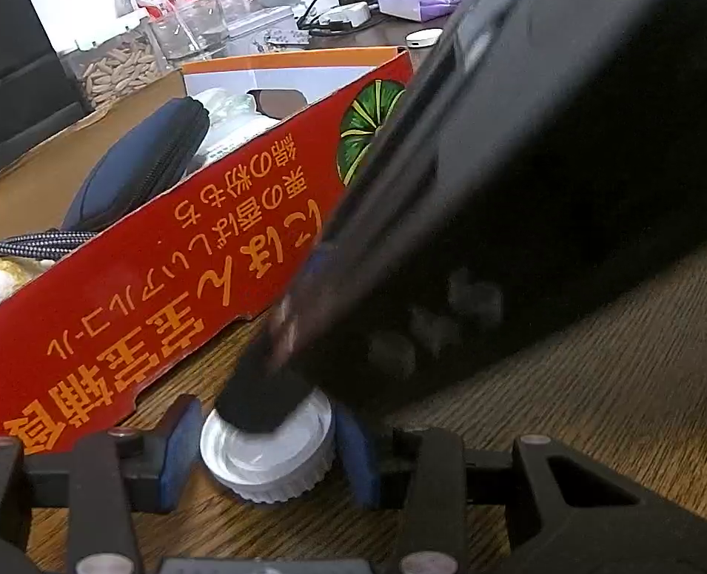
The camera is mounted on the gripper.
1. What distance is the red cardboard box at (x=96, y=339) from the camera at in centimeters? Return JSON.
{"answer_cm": 17.6}
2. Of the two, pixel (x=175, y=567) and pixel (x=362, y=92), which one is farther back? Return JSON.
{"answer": "pixel (x=362, y=92)"}
